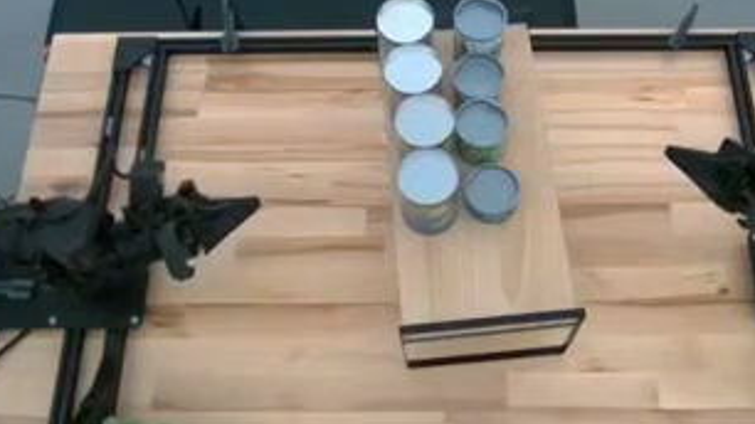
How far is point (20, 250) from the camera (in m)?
0.847
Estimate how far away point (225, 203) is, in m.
0.885
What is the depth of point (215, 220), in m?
0.871
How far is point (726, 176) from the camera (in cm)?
82.5
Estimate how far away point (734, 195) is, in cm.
81.3
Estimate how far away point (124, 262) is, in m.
0.850
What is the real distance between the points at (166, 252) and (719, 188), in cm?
57.3
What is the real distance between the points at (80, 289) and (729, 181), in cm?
73.5
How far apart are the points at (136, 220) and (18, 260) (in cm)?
14.0
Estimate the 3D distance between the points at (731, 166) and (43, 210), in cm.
70.1
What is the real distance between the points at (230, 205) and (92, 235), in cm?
14.4
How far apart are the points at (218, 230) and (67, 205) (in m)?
0.157
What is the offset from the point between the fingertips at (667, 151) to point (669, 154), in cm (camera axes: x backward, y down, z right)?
0.5, 0.3, 0.1
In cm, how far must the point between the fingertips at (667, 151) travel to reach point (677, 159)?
1.4
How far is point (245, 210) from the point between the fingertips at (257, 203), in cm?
1.7
